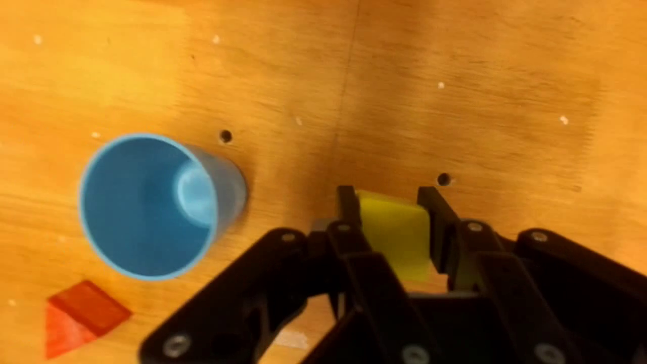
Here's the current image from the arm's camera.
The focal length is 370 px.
**Question:** closest to cam between point <277, 102> and the yellow block at <396, 234>? Answer in a sentence.
**Answer:** From the camera's viewpoint, the closer of point <277, 102> and the yellow block at <396, 234> is the yellow block at <396, 234>.

**Question:** Tell me the distance from the viewpoint to point <431, 259>. Answer in a sentence.
**Answer:** Seen from the camera, point <431, 259> lies at a depth of 14.9 centimetres.

**Question:** Let me know the depth of point <262, 131>. Tell me briefly.
**Answer:** The distance from the camera to point <262, 131> is 28.1 centimetres.

**Question:** Is it point <194, 306> or point <69, 335> that's closer to the camera? Answer in a sentence.
**Answer:** Comparing point <194, 306> and point <69, 335>, the smaller distance from the camera belongs to point <194, 306>.

**Question:** How far away does point <484, 259> sit from the point where this was shot? Answer in a sentence.
**Answer:** Seen from the camera, point <484, 259> lies at a depth of 10.1 centimetres.

